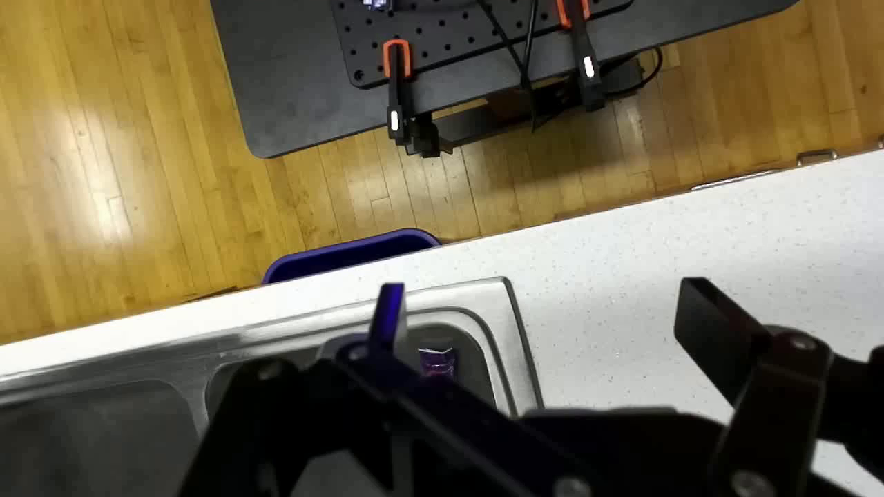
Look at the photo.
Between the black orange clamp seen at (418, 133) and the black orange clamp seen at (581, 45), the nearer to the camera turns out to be the black orange clamp seen at (581, 45).
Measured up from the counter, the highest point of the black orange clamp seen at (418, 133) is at 1.1 inches.
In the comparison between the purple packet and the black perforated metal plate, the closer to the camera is the black perforated metal plate.
